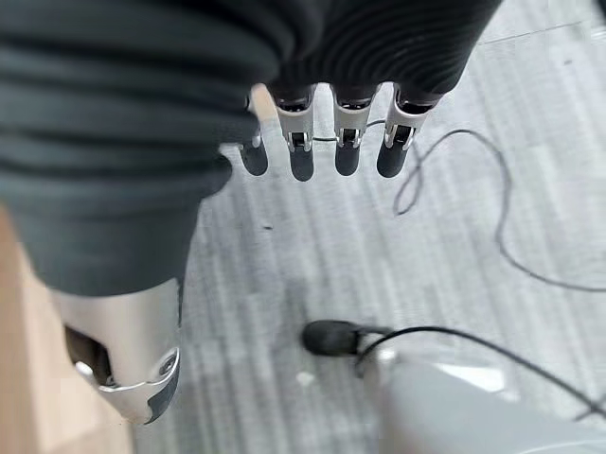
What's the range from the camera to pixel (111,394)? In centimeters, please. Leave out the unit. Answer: 7.2
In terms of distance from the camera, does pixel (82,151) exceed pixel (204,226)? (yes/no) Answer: No.
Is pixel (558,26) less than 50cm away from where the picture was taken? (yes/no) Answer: No.
